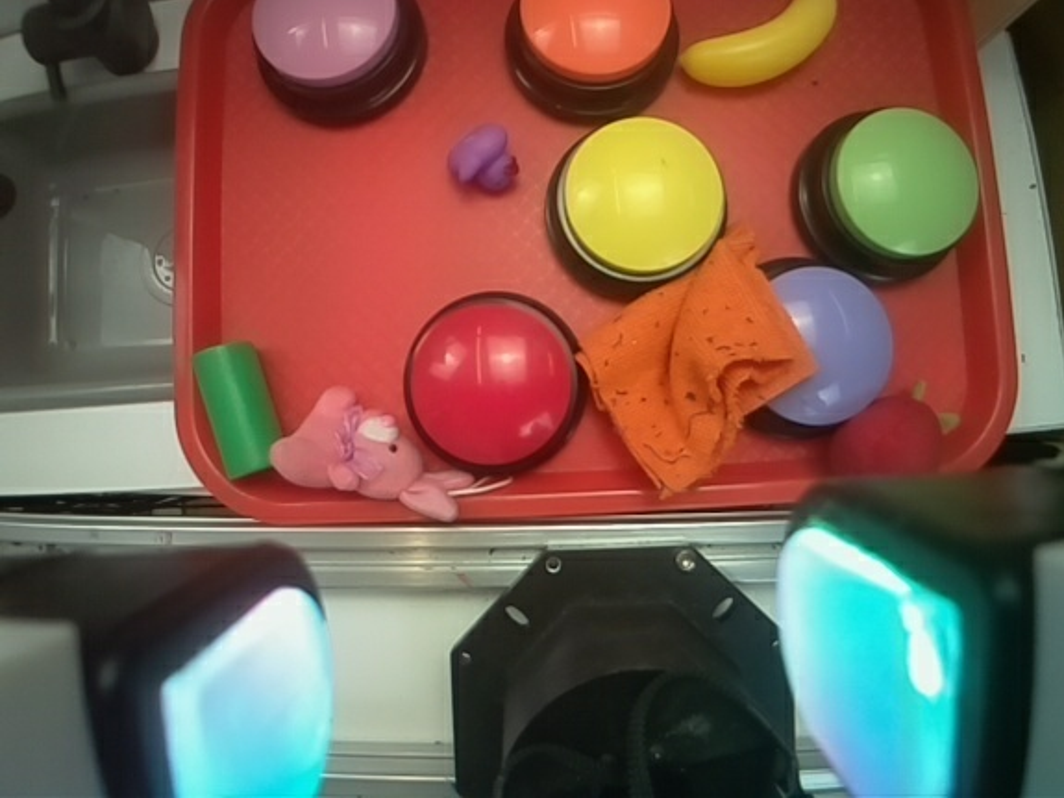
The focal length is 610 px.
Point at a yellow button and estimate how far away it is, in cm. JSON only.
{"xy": [643, 197], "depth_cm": 27.0}
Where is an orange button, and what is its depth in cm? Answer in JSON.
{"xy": [594, 15], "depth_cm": 27.7}
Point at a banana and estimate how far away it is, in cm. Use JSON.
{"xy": [759, 43], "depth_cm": 28.9}
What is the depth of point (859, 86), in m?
0.310
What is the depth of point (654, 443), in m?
0.270
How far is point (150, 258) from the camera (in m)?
0.306
